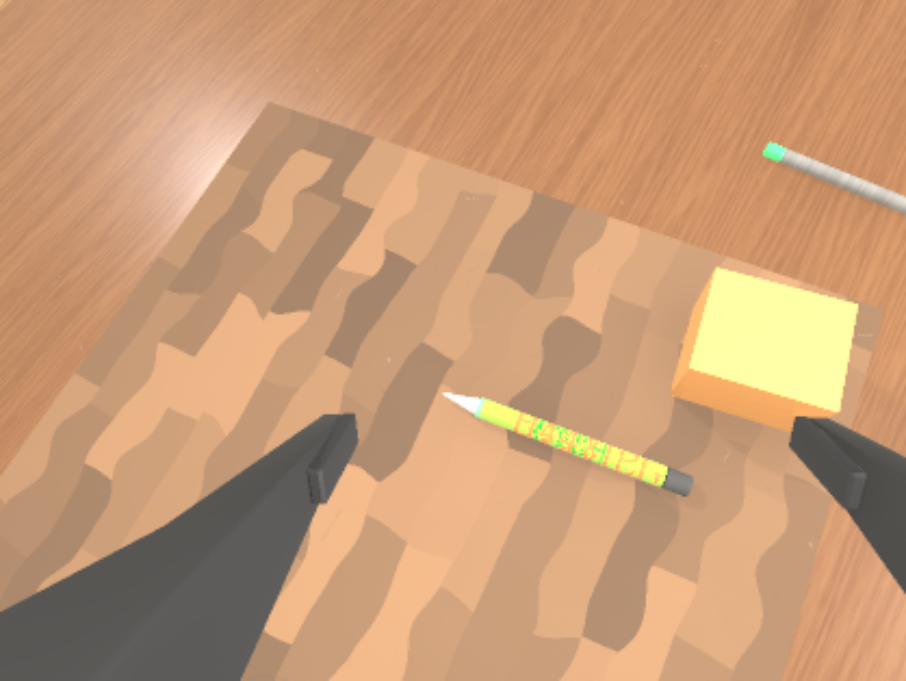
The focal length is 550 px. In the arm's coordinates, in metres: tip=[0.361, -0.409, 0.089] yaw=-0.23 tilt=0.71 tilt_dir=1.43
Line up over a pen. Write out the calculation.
Pen: pixel (577, 445)
Where the gripper would land if lowered vertically: (567, 498)
Error right in the picture ≈ 0.004 m
Error up in the picture ≈ 0.025 m
Picture right, in the arm's axes = (cos(yaw), sin(yaw)) = (cos(-0.23), sin(-0.23)) = (0.974, -0.228)
Picture up, in the arm's axes = (-sin(yaw), cos(yaw)) = (0.228, 0.974)
Move = error right × picture right + error up × picture up = 0.004 × (0.974, -0.228) + 0.025 × (0.228, 0.974) = (0.010, 0.023) m
Target = tip + move = (0.361, -0.409) + (0.010, 0.023) = (0.371, -0.386) m
Length of the move = √(0.010² + 0.023²) = 0.025 m
Lined up to begin with (within 0.02 m)? 0.025 ≥ 0.02, so no
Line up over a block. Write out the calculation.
Block: pixel (766, 350)
Where the gripper would land if lowered vertically: (567, 498)
Error right in the picture ≈ 0.087 m
Error up in the picture ≈ 0.059 m
Picture right, in the arm's axes = (cos(yaw), sin(yaw)) = (cos(-0.23), sin(-0.23)) = (0.974, -0.228)
Picture up, in the arm's axes = (-sin(yaw), cos(yaw)) = (0.228, 0.974)
Move = error right × picture right + error up × picture up = 0.087 × (0.974, -0.228) + 0.059 × (0.228, 0.974) = (0.098, 0.038) m
Target = tip + move = (0.361, -0.409) + (0.098, 0.038) = (0.459, -0.371) m
Length of the move = √(0.098² + 0.038²) = 0.105 m
Lined up to begin with (within 0.02 m)? 0.105 ≥ 0.02, so no
